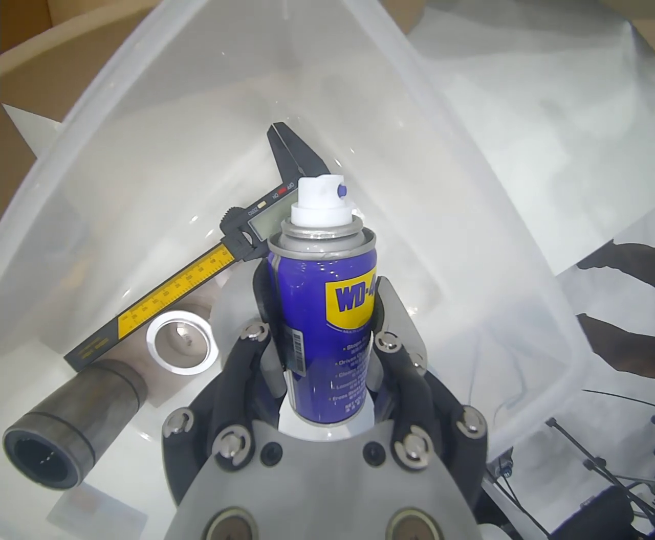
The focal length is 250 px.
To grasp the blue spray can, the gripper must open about 41 mm.
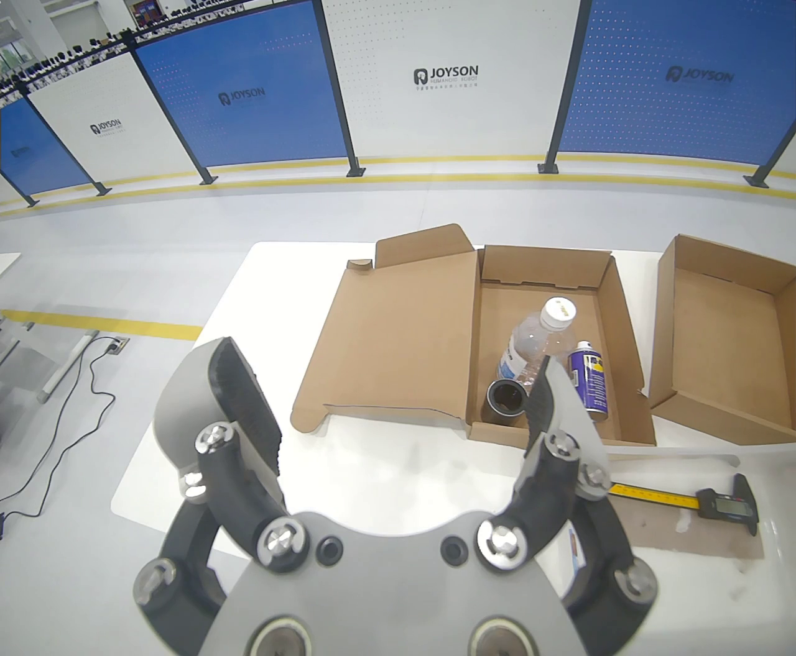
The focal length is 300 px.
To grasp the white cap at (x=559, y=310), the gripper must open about 29 mm.
